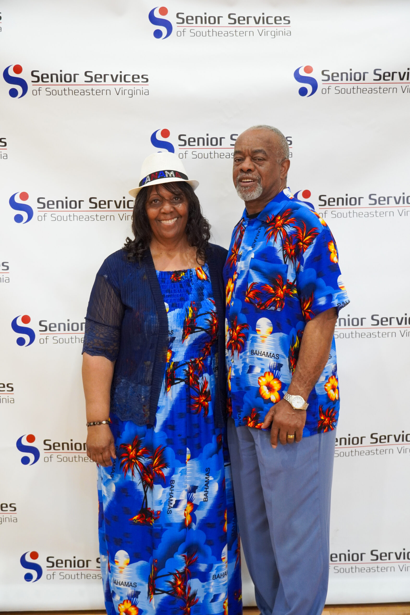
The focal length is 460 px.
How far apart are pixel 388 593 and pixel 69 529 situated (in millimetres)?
1616

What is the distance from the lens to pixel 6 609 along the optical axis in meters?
2.27

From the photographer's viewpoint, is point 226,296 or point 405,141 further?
point 405,141

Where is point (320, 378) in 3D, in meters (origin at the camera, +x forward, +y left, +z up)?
(1.62, -0.40, -0.25)

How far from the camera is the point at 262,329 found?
1.59 m

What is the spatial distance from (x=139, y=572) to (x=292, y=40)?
7.80 ft

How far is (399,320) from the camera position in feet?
7.31

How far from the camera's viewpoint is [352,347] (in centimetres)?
224

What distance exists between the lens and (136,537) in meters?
1.77

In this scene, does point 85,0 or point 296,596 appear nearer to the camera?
point 296,596

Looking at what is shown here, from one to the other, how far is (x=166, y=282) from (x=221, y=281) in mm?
224

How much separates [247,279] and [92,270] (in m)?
0.89

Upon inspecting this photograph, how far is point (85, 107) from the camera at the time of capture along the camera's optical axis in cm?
213

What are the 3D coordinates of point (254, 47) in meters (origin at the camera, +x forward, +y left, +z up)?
(2.12, -0.23, 1.20)

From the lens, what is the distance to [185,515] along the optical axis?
5.76 feet

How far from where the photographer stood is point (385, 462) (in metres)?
2.27

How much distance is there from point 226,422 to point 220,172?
1.15 metres

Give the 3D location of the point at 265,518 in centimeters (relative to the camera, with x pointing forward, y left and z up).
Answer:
(178, -24, -82)

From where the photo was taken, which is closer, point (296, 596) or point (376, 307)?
point (296, 596)

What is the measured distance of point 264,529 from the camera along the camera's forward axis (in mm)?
1791

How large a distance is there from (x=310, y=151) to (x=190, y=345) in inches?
44.5
